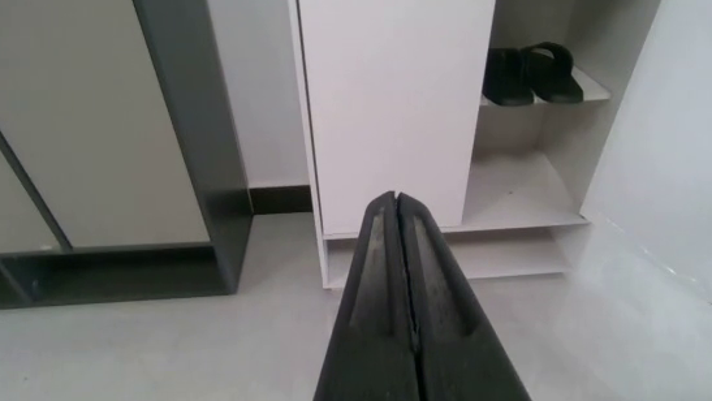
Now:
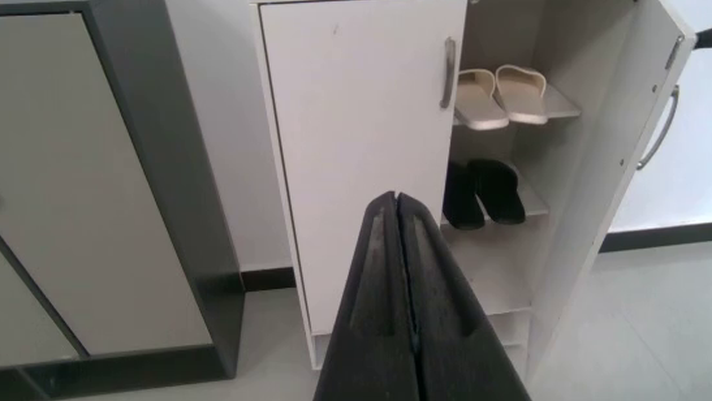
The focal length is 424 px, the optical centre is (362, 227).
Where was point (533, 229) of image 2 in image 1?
[587, 127]
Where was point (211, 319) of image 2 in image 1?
[209, 211]
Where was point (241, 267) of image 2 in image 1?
[250, 183]
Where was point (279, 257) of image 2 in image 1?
[294, 176]
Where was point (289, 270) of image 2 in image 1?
[305, 188]
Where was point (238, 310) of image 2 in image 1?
[245, 230]
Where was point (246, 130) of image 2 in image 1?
[258, 5]
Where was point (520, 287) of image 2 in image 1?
[568, 201]
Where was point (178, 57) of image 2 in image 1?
out of view
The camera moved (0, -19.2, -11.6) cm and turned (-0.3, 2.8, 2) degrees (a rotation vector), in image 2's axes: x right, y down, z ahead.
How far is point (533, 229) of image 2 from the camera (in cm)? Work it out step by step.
Match in image 1: (587, 127)
Lens distortion: small
With the camera's turn undone = (587, 127) rotated by (0.3, -2.8, -2) degrees = (558, 120)
Disparity in y = 120 − 229 = -109 px
Pixels from centre = 120 − 227 = -107 px
Depth = (focal length × move down − pixels from centre × move ahead) / disparity = (424 × (-19.2) − (-107) × (-11.6)) / (-109) = (-8140.8 − 1241.2) / (-109) = -9382 / (-109) = 86.1 cm
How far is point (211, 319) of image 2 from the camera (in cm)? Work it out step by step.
Match in image 1: (209, 211)
Lens distortion: small
With the camera's turn undone = (209, 211) rotated by (0.3, -2.8, -2) degrees = (185, 214)
Disparity in y = 214 − 319 = -105 px
Pixels from centre = 214 − 227 = -13 px
Depth = (focal length × move down − pixels from centre × move ahead) / disparity = (424 × (-19.2) − (-13) × (-11.6)) / (-105) = (-8140.8 − 150.8) / (-105) = -8291.6 / (-105) = 79.0 cm
